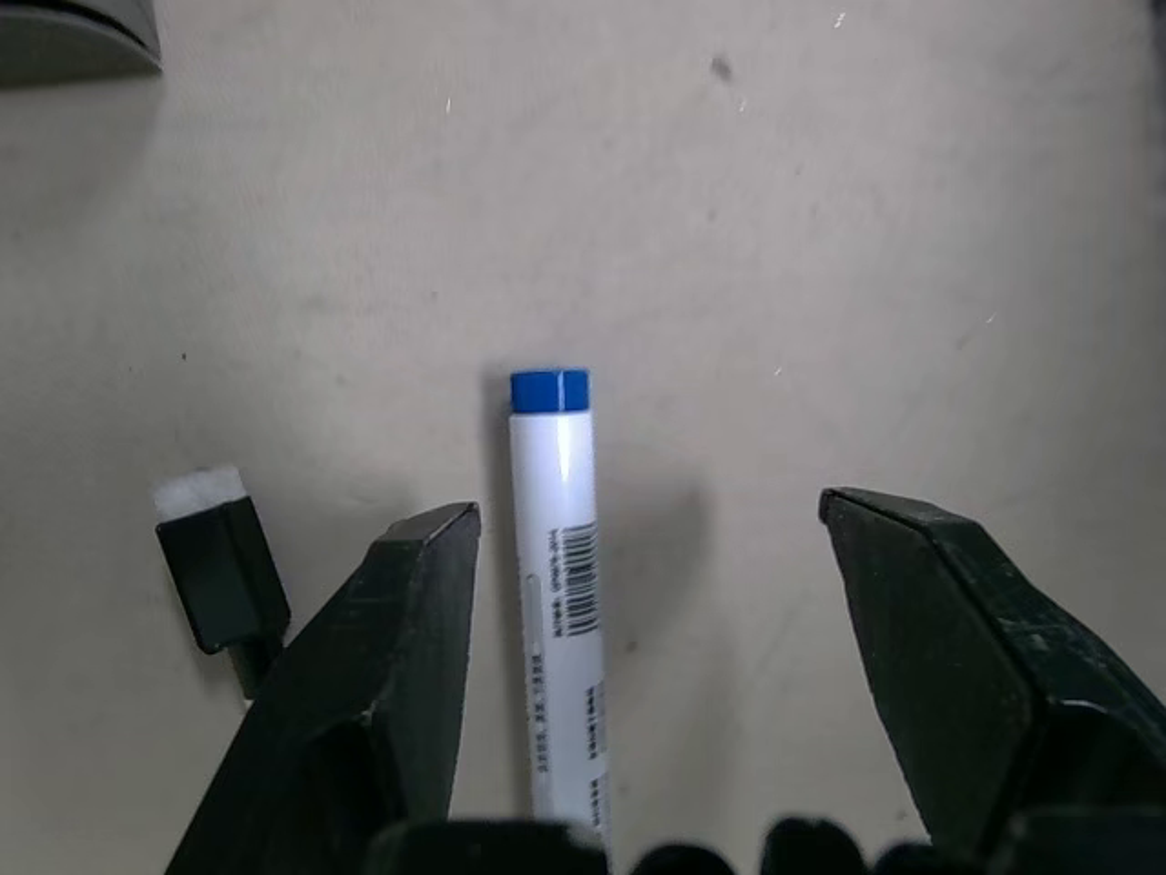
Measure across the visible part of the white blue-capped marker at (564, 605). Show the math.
Real size ≈ 1.3 cm
Opposite edges: (522, 607), (598, 604)
Apparent size = sqrt((598 - 522)^2 + (607 - 604)^2) = 76 px
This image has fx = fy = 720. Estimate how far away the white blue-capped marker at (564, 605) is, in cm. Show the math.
Distance from the camera = focal length * real size / apparent size = 720 * 1.3 / 76 = 12.3 cm
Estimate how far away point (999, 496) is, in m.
0.144
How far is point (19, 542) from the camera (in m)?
0.130
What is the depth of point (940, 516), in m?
0.083
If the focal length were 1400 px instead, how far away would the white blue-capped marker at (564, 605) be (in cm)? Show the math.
Distance from the camera = focal length * real size / apparent size = 1400 * 1.3 / 76 = 23.9 cm
